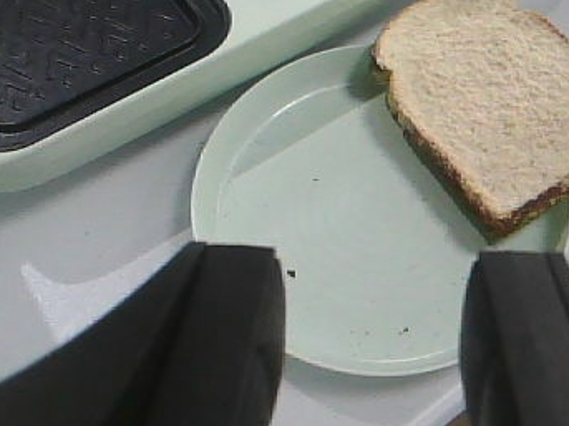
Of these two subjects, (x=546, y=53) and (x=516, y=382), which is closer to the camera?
(x=516, y=382)

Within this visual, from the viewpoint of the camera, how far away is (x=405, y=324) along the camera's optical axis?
0.380 metres

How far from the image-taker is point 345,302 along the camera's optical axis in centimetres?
38.7

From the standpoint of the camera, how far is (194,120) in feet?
1.468

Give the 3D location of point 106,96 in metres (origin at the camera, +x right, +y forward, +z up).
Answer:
(-0.082, 0.387, 0.054)

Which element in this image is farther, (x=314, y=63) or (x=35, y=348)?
(x=314, y=63)

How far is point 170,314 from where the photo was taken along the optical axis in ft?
0.318

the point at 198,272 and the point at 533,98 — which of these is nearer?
the point at 198,272

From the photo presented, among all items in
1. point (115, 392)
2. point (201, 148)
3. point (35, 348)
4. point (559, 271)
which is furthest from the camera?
point (201, 148)

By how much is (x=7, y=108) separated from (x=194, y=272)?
312 mm

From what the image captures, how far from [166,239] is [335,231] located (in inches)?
3.27

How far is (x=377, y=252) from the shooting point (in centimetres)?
39.9

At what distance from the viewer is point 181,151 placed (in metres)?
0.438

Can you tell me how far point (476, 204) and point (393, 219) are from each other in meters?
0.047

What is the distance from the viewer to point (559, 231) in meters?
0.387

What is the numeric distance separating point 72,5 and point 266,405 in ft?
1.197

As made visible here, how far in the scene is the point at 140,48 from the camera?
0.406 m

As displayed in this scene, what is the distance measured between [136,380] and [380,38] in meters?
0.363

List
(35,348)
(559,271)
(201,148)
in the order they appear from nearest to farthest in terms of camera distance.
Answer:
(559,271) < (35,348) < (201,148)

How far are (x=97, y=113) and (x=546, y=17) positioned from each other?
27.0 centimetres

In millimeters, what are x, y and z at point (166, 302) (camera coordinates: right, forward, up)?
(-13, 99, -10)

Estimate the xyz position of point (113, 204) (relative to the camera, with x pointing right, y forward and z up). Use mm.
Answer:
(-85, 426, 5)

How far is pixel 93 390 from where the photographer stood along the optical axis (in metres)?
0.082
